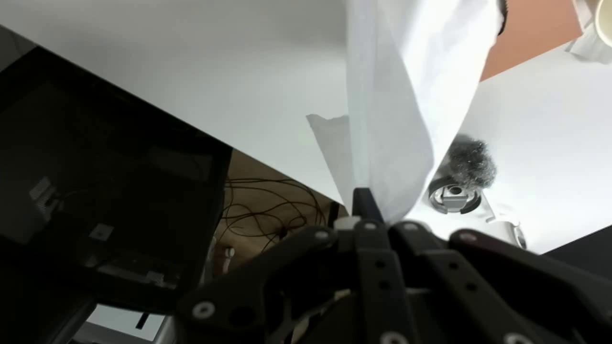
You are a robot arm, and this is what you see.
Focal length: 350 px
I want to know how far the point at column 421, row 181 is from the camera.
It's roughly 5.8 inches from the lens.
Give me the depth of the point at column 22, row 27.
21.8 inches from the camera.
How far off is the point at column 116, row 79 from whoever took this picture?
About 23.2 inches from the camera.
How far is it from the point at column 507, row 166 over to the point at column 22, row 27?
It's about 31.5 inches.
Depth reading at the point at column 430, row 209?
Looks like 26.4 inches.
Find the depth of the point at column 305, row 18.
I'd estimate 18.0 inches.
